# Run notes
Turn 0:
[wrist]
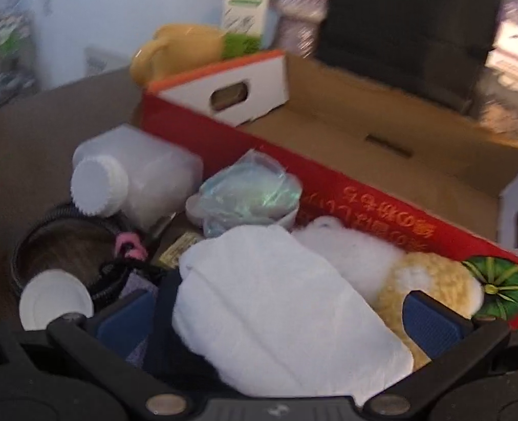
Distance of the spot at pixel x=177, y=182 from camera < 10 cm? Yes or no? no
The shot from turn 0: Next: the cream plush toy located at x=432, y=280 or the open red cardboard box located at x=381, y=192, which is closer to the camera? the cream plush toy
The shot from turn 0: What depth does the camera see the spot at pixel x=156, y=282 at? 19.8 cm
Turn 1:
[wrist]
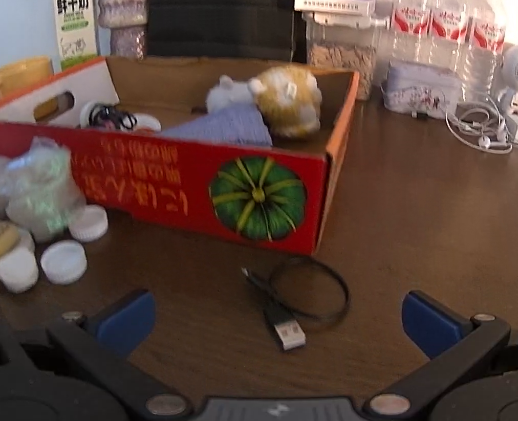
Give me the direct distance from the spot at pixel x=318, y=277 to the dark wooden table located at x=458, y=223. 13.4 cm
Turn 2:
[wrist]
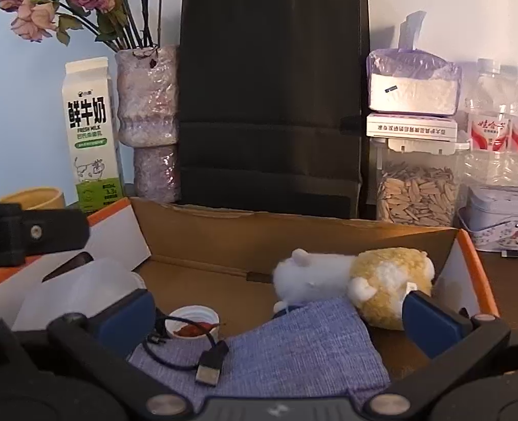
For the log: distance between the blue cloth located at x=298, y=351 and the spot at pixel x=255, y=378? 3.0 cm
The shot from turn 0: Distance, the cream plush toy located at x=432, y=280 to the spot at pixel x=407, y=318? 6.1 cm
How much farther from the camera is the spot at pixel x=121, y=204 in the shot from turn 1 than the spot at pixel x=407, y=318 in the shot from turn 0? 13.4 cm
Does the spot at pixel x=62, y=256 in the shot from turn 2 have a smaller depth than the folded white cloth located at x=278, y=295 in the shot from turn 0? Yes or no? no
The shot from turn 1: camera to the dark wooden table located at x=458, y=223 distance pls 27.1 cm
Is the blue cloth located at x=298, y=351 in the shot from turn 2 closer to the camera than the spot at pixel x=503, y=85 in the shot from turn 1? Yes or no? yes
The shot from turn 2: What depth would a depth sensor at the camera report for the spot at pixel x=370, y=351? 19.7 cm
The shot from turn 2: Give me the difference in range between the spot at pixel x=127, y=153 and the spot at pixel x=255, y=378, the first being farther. 42.8 cm
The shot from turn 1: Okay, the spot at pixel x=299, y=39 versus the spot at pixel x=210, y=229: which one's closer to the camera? the spot at pixel x=210, y=229
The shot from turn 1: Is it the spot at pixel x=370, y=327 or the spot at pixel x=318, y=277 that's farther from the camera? the spot at pixel x=318, y=277
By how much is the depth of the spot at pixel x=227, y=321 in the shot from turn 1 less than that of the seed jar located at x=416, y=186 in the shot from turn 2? 22.1 cm
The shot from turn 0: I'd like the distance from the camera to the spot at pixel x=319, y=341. 14.1 cm
